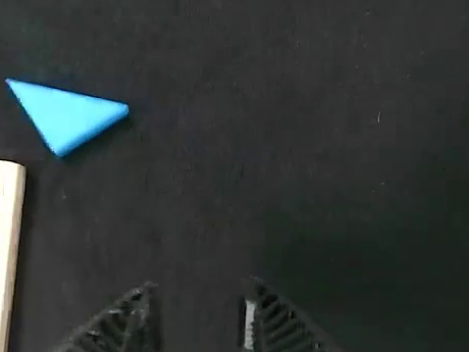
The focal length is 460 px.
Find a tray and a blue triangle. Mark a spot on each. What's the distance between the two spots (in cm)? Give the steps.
Tray: at (7, 286), depth: about 18.3 cm
Blue triangle: at (67, 111), depth: about 18.3 cm
Difference in the image plane: about 7.3 cm
Depth difference = 18.3 - 18.3 = 0.0 cm
Straight-line distance = sqrt(difference in the image plane^2 + depth difference^2) = sqrt(7.3^2 + 0.0^2) = 7.3 cm
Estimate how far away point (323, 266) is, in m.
0.193
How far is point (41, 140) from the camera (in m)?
0.191
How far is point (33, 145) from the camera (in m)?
0.190
